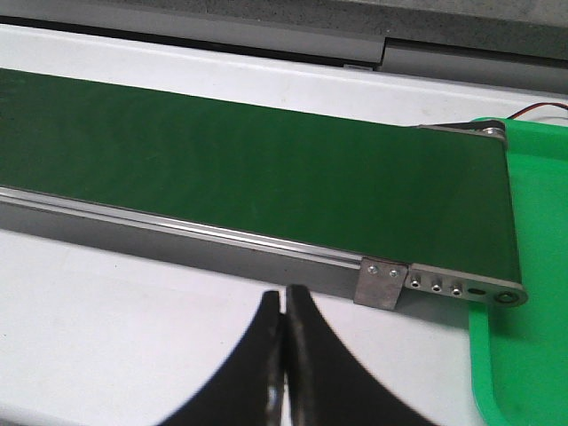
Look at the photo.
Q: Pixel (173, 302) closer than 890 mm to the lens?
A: yes
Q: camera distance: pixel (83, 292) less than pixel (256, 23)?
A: yes
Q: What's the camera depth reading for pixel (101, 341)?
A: ~346 mm
